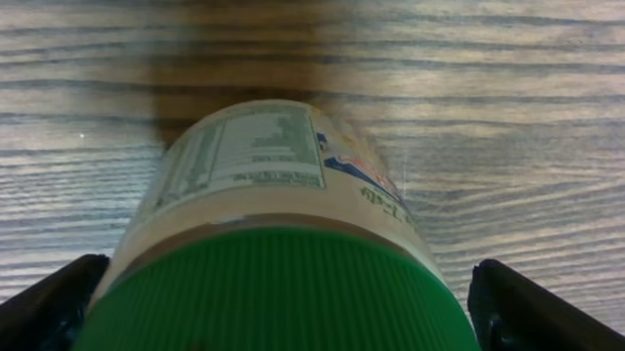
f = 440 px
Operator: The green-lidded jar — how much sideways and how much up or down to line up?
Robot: Depth aside, aligning with the green-lidded jar needs a move of 0.1 inches left and 1.1 inches up.
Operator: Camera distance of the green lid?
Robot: The distance from the camera to the green lid comes out to 2.3 inches.
